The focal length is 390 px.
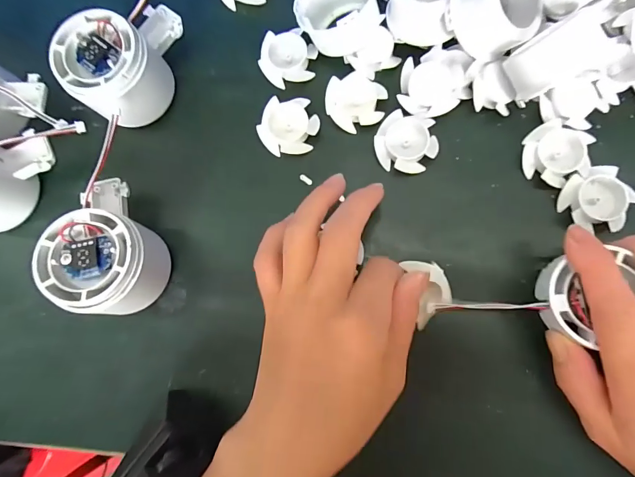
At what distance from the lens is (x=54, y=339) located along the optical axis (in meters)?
0.26

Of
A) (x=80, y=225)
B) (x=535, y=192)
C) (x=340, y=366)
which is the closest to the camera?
(x=340, y=366)

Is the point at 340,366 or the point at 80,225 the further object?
the point at 80,225

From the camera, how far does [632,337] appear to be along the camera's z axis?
176mm

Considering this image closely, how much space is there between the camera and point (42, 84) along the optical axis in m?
0.28

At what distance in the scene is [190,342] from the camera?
25.8cm

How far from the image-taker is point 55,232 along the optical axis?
0.22 metres

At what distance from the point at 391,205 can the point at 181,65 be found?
0.19 metres

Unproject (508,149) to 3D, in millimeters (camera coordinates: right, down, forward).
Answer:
(129, -59, 253)

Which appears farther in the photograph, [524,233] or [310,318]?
[524,233]

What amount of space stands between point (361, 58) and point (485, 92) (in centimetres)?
8.6

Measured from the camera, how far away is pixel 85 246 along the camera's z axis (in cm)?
22.3

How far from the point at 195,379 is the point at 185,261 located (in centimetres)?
7.7

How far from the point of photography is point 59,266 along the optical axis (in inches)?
8.72

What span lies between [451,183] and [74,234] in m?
0.23

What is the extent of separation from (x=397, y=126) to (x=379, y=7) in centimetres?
8.5

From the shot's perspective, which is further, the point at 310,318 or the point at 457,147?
the point at 457,147

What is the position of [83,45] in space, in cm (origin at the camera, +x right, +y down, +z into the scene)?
(-14.6, -12.1, 24.4)

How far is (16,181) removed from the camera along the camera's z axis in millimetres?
266

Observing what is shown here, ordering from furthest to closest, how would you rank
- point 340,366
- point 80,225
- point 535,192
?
point 535,192, point 80,225, point 340,366

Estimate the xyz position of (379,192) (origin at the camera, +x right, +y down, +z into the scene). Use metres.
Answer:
(0.037, -0.027, 0.226)

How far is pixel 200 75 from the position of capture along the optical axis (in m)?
0.29

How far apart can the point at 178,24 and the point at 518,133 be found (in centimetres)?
24.4
